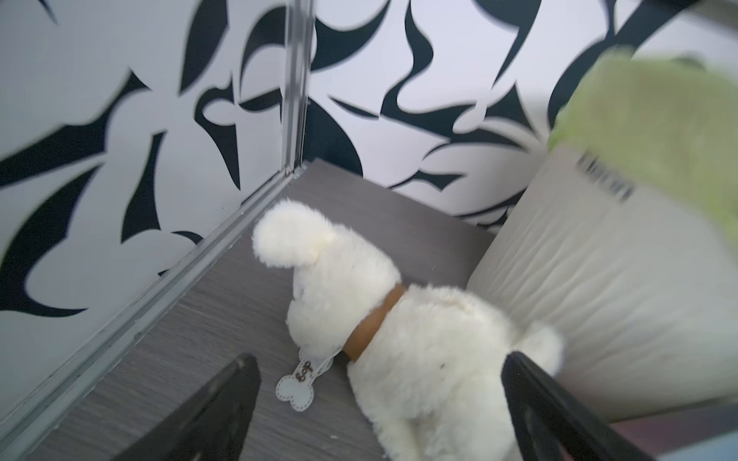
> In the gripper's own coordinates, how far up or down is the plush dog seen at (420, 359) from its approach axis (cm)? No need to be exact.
Move the gripper 7 centimeters down.
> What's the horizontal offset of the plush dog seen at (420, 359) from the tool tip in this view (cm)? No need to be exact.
Best guess: 3 centimeters right.
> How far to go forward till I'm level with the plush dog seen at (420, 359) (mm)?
Looks like 55 millimeters.
